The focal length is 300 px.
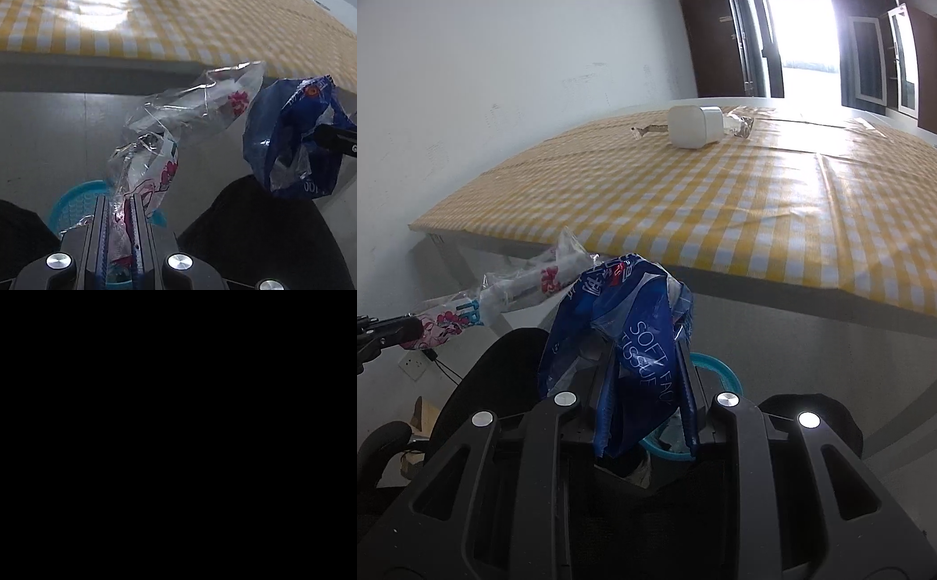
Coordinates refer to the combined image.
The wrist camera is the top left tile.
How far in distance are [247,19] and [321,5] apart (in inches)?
25.06

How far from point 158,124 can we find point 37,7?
165 millimetres

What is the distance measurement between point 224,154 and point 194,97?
113.3cm

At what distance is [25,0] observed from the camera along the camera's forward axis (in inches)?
9.03

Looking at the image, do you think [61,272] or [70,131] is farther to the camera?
[70,131]

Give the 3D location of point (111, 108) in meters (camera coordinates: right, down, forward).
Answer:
(-0.298, -0.164, 1.292)

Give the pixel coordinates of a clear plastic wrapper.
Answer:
(162,147)

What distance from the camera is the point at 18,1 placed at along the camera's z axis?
225mm

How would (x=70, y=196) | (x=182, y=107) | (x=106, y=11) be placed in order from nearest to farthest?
(x=182, y=107) → (x=106, y=11) → (x=70, y=196)

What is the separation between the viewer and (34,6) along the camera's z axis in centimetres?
22.5

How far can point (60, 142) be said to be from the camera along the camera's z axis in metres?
1.071

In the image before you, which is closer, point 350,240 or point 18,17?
point 18,17

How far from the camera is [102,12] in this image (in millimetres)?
246

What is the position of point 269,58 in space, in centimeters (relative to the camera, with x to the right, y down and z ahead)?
(9.5, -8.5, 28.4)

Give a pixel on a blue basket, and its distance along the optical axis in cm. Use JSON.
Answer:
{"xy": [82, 194], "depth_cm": 68.5}

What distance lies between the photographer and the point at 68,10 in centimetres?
23.3

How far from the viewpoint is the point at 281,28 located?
1.292ft

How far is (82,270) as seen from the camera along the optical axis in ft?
0.252

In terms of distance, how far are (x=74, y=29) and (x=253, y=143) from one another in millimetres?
165
